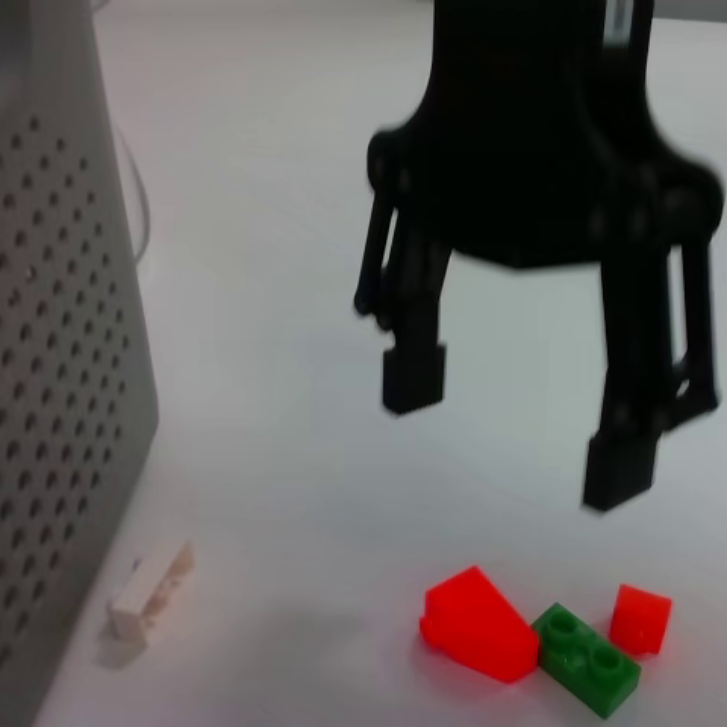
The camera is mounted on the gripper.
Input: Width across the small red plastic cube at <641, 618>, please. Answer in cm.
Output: 1.5 centimeters.
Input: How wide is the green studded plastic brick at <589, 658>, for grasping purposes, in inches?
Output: 0.7 inches.
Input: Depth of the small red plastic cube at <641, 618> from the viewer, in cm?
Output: 27.3 centimeters.
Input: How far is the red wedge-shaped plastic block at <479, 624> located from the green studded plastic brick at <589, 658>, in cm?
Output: 3.2 centimeters.
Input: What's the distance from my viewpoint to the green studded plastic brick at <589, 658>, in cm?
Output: 26.2 centimeters.
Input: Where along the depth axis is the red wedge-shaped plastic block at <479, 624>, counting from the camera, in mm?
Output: 267 millimeters.
